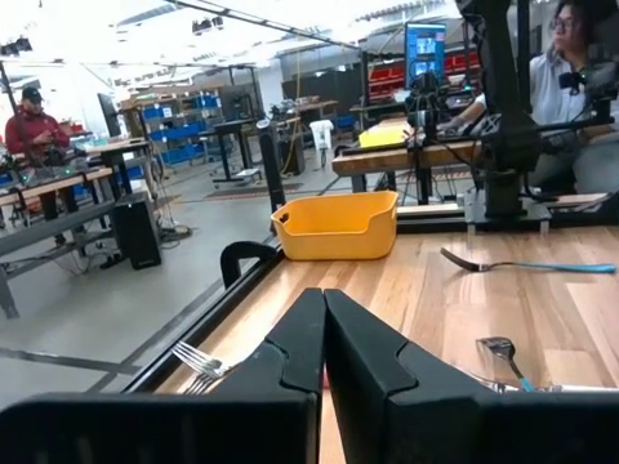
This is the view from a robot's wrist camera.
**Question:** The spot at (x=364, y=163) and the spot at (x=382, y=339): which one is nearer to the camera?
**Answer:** the spot at (x=382, y=339)

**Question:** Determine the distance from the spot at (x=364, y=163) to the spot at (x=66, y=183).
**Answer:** 9.0 feet

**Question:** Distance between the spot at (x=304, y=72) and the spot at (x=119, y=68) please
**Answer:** 8.2 feet

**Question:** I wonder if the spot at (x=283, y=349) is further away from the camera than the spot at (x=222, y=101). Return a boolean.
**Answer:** false

